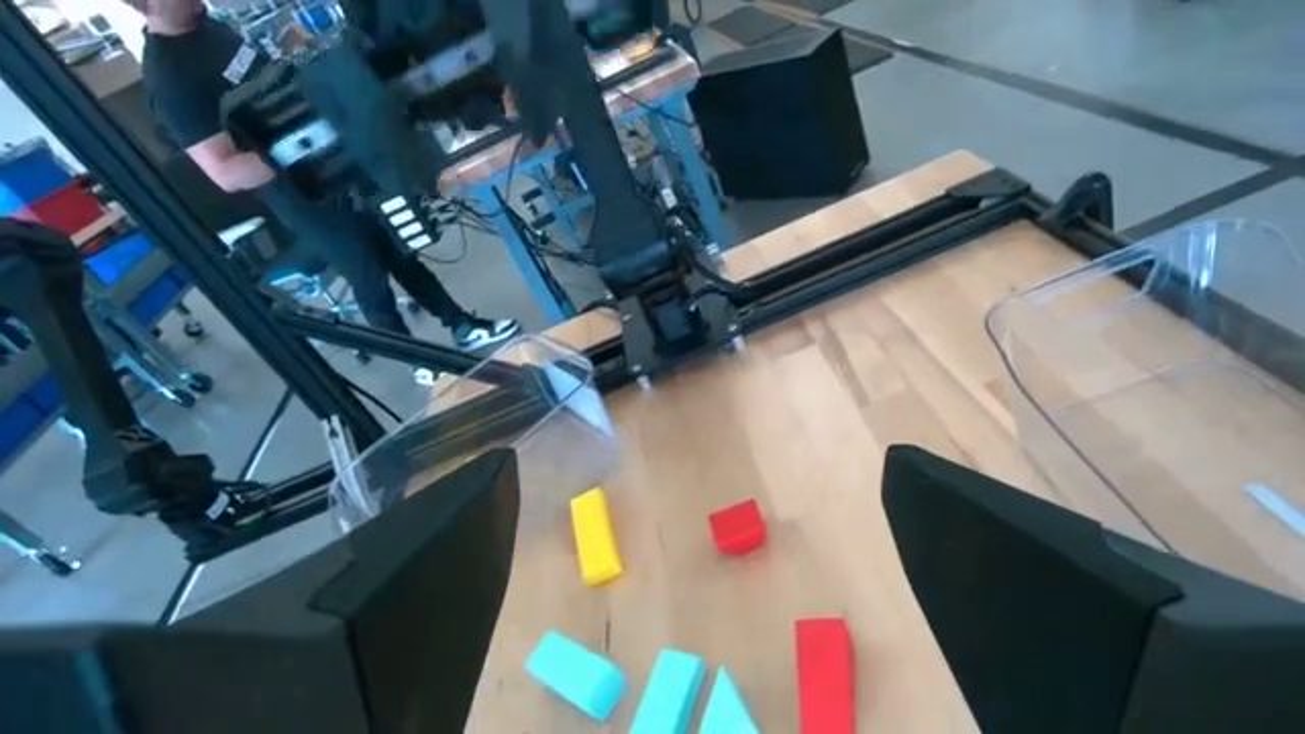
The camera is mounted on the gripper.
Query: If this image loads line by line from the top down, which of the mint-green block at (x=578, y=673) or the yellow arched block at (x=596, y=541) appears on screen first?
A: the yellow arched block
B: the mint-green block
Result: A
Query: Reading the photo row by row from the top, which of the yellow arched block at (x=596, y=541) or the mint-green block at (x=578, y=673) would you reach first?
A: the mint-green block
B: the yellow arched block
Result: B
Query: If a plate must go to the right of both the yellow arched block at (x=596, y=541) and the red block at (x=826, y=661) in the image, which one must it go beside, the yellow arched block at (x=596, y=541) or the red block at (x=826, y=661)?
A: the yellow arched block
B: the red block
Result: B
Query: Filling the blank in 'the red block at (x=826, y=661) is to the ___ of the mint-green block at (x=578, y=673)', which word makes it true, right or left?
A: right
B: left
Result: A
